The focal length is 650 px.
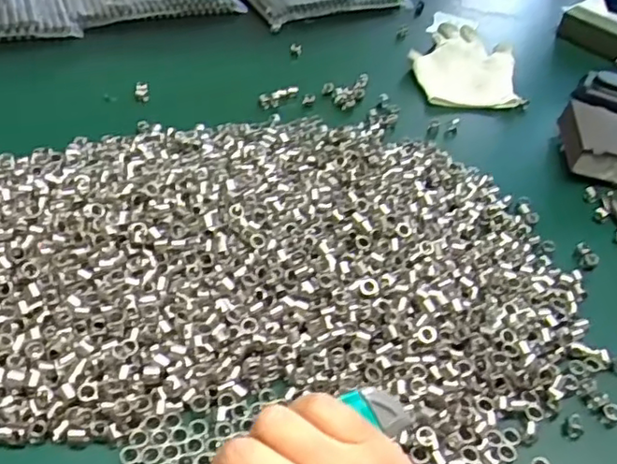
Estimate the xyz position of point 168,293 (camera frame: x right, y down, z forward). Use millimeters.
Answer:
(-84, 37, 390)

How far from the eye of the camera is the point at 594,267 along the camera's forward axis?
473 mm

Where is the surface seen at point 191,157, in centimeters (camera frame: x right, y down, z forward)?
(-9.2, -5.8, 50.5)

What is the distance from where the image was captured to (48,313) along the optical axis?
378 mm

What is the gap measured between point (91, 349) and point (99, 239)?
0.08 m

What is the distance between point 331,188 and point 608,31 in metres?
0.43

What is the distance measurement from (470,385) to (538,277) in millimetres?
115

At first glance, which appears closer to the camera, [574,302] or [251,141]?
[574,302]

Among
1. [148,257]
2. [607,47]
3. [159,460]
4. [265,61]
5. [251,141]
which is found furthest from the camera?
[607,47]

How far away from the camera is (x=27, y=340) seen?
0.36m

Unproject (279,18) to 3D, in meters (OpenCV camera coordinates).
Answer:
(-0.033, -0.239, 0.721)

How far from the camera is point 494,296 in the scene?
0.43m

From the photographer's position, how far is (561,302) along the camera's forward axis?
43.6cm

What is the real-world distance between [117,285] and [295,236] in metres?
0.12

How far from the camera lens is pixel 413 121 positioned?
606 millimetres

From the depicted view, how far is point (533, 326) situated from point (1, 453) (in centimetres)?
31.4

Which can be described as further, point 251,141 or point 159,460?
point 251,141

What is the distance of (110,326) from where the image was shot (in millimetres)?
371

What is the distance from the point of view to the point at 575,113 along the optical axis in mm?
567

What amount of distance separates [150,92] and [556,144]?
380 millimetres

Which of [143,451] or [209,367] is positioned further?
[209,367]

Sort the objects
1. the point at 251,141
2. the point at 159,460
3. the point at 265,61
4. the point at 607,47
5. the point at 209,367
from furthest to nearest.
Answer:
the point at 607,47 → the point at 265,61 → the point at 251,141 → the point at 209,367 → the point at 159,460

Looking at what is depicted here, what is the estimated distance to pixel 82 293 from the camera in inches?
15.13
